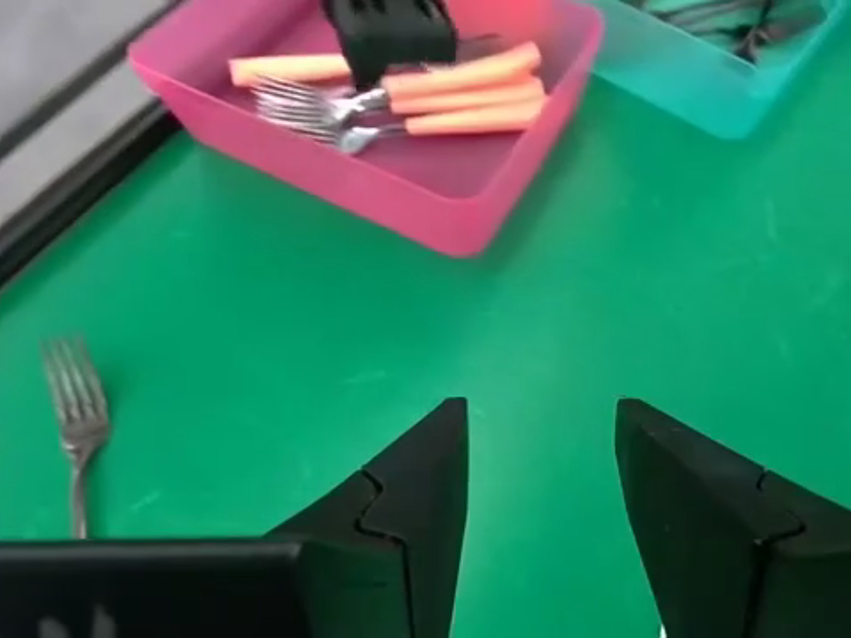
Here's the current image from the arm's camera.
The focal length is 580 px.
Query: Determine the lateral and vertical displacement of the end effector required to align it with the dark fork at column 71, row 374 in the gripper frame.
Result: 248 mm left, 81 mm down
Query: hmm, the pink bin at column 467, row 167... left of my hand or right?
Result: left
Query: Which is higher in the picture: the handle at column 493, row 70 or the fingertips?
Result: the handle at column 493, row 70
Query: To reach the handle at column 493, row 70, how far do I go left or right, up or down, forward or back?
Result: 9 mm left, 87 mm up, 348 mm forward
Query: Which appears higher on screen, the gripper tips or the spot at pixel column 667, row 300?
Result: the spot at pixel column 667, row 300
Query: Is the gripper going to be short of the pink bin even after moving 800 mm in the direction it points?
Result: no
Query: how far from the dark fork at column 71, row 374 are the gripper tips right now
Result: roughly 326 mm
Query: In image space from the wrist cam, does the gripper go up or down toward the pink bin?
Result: up
